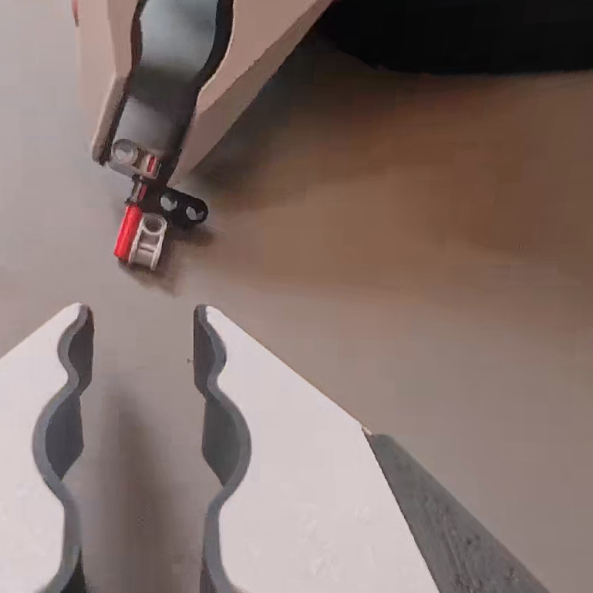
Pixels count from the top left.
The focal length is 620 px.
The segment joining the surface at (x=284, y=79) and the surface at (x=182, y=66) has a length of 3.7 cm.
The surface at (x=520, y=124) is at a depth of 26.4 cm.
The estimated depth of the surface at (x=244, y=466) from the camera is 8.7 cm.
